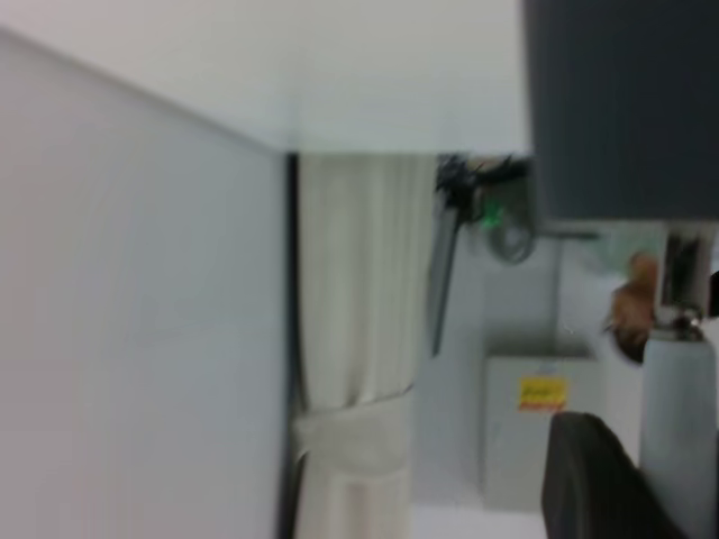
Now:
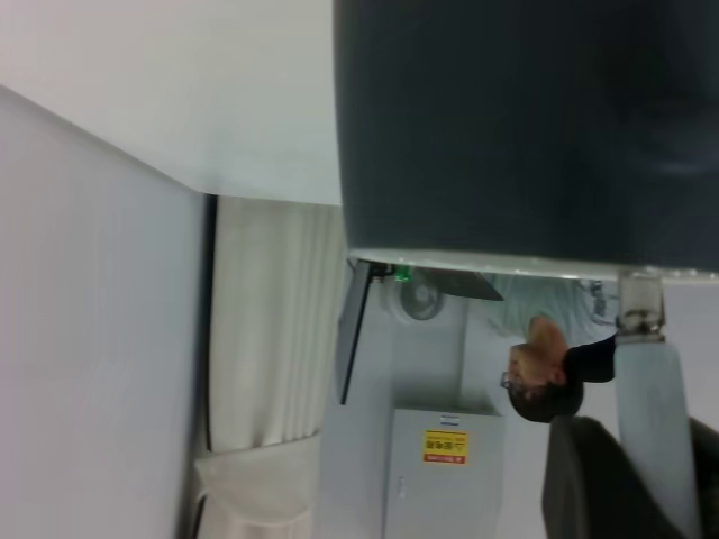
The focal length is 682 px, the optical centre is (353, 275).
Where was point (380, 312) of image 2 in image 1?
[469, 259]
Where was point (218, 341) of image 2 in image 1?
[307, 302]
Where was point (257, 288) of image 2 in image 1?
[343, 246]
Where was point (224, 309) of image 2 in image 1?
[311, 269]
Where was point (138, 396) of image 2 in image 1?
[233, 361]
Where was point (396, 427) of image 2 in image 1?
[490, 377]
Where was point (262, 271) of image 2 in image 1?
[347, 228]
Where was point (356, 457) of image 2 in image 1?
[451, 406]
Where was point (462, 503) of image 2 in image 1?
hidden
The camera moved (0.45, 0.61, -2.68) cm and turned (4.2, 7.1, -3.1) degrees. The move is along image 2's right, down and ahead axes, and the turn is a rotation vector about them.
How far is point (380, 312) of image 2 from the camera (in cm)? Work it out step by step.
Match in image 1: (469, 259)
Lens distortion: small
Without the rotation = (469, 259) rotated by (-4.2, -7.1, 3.1) degrees = (383, 313)
Parallax in x = 383 - 380 = 3 px, too small to triangulate
Estimated depth ≈ 239.1 cm
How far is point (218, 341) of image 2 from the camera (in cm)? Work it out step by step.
Match in image 1: (307, 302)
Lens distortion: small
Without the rotation = (307, 302) rotated by (-4.2, -7.1, 3.1) degrees = (218, 348)
Parallax in y = 348 - 341 = 7 px, too small to triangulate
Estimated depth ≈ 83.1 cm
